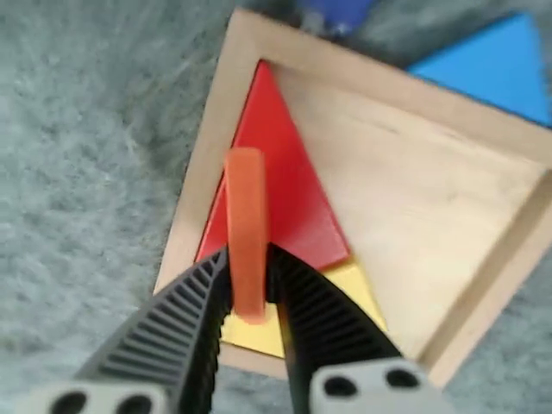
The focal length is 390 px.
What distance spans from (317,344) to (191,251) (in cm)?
5.4

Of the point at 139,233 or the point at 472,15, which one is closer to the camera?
the point at 472,15

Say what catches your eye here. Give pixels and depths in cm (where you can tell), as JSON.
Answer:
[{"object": "square wooden tray", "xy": [431, 198], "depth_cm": 11.2}, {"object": "blue triangle", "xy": [500, 65], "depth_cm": 9.8}, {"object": "yellow triangle", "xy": [362, 297]}, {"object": "red triangle", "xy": [280, 185], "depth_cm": 11.4}]

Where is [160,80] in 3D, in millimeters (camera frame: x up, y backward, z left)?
(34, -108, 29)

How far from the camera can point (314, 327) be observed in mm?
90

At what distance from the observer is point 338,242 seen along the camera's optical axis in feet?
0.403

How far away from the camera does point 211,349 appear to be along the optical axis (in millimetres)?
96

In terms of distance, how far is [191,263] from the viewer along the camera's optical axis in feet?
0.416

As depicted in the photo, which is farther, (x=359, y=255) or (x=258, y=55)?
(x=359, y=255)

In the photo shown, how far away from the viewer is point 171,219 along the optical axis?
12.8cm

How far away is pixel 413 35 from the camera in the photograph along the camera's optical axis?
0.105m

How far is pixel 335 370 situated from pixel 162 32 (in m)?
0.091

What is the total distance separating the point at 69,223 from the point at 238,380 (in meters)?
0.090

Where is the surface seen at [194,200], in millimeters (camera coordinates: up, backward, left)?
(1, -115, 21)

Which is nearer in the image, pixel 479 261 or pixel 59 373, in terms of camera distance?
pixel 479 261

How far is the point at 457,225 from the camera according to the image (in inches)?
4.60

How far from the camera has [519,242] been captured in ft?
0.390
